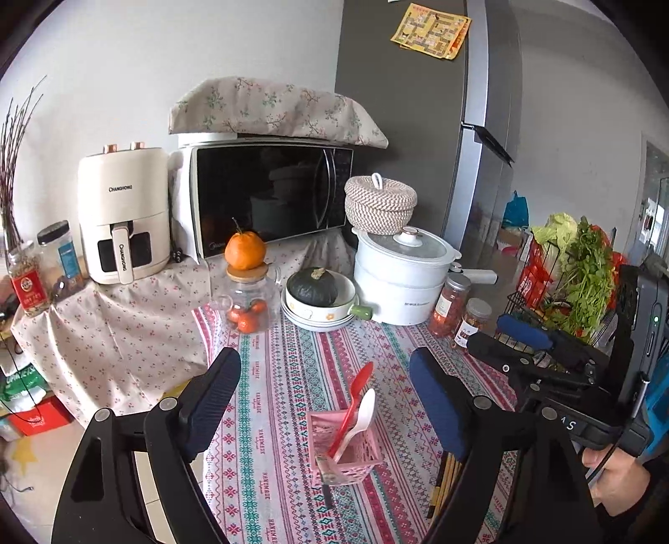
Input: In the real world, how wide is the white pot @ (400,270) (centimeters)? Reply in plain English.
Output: Around 21.3 centimeters, I'd say.
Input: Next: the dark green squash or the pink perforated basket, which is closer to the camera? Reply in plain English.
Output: The pink perforated basket is closest.
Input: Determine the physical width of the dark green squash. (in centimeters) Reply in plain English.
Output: Just about 10.5 centimeters.
